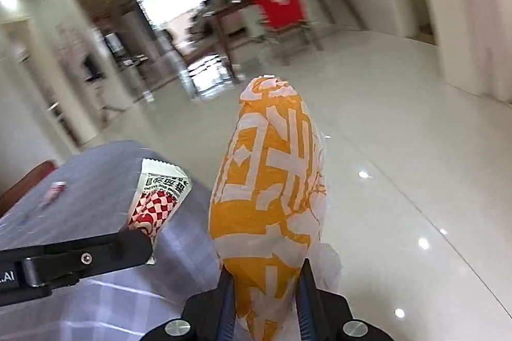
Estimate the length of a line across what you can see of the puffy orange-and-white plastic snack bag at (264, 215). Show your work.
Physical size ~ 4.7 cm
Opposite edges: (210, 200), (321, 232)
Size in the image = sqrt((321 - 210)**2 + (232 - 200)**2) = 116 px
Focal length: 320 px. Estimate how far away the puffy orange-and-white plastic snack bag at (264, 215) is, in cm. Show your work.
Distance = focal length * physical size / size in the image = 320 * 4.7 / 116 = 13.0 cm
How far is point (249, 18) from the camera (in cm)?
377.5
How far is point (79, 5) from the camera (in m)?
3.275
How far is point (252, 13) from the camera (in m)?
3.689
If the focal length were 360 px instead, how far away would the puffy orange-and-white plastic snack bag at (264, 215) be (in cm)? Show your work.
Distance = focal length * physical size / size in the image = 360 * 4.7 / 116 = 14.6 cm
